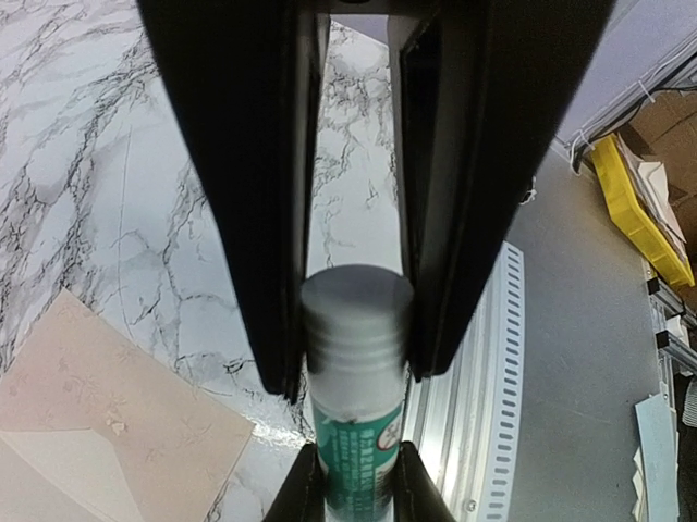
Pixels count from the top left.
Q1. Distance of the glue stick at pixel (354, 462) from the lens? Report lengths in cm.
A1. 6.9 cm.

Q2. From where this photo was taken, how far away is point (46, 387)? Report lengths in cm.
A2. 16.9 cm.

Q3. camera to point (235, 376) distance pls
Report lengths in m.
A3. 0.226 m.

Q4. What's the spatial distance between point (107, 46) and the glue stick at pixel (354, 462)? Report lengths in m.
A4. 0.445 m.

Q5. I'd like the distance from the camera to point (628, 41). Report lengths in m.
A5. 0.392 m.

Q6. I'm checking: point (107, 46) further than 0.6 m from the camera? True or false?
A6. False.

